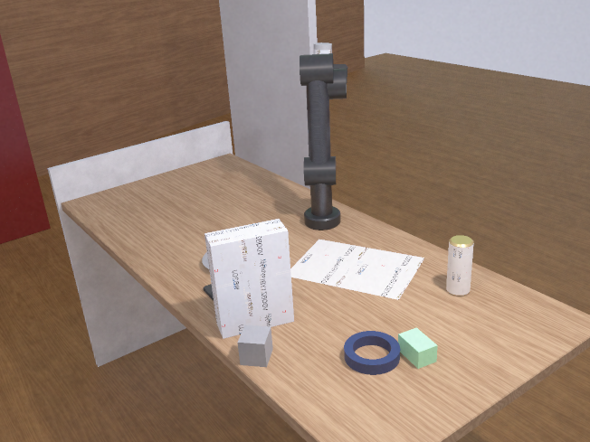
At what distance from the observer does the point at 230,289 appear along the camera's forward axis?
1.301 m

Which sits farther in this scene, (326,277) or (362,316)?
(326,277)

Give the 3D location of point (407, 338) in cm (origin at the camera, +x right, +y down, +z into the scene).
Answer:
(22.3, 23.3, 124.5)

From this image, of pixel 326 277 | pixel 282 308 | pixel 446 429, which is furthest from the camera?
pixel 326 277

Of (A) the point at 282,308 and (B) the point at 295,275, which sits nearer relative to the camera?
(A) the point at 282,308

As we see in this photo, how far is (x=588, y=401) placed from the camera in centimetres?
207.9

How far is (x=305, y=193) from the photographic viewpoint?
202.7 cm

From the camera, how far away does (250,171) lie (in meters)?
2.240

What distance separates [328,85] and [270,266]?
0.601 m

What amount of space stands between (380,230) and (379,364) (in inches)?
24.20

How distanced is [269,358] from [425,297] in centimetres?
40.7

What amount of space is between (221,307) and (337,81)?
0.713 metres

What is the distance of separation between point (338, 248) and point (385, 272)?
0.174 m

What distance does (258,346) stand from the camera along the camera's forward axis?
1232 mm

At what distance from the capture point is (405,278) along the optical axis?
5.000 ft

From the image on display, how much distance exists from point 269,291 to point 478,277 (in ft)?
1.726

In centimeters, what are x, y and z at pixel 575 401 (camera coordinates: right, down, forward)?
(92.3, 59.5, 208.2)

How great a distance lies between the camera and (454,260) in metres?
1.406

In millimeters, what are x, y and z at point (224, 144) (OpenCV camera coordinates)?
(-270, -296, 2403)

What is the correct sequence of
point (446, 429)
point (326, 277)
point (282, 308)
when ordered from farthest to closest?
point (326, 277)
point (282, 308)
point (446, 429)

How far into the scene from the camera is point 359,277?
1543 mm

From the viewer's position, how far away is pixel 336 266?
159.8cm

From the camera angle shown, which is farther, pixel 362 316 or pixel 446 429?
pixel 362 316
